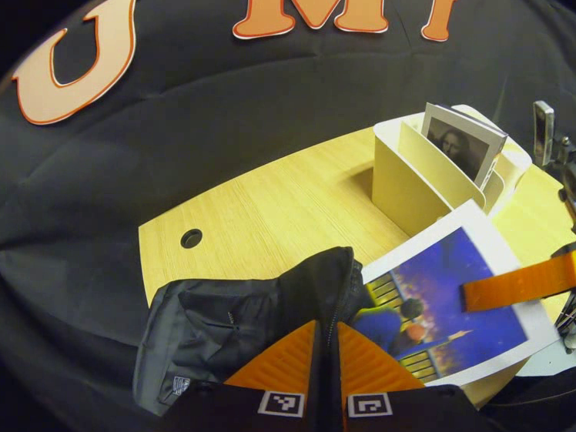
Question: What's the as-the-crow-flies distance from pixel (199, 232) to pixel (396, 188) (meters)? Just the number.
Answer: 0.45

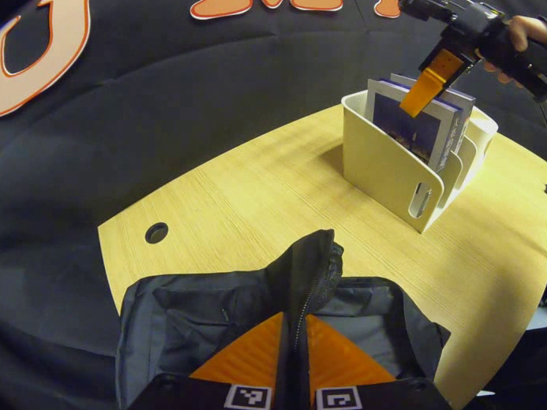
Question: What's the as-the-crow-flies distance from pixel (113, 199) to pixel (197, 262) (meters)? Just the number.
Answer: 0.31

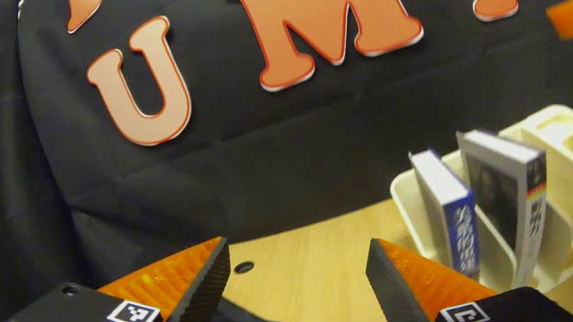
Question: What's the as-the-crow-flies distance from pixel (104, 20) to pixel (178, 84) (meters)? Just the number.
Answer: 0.36

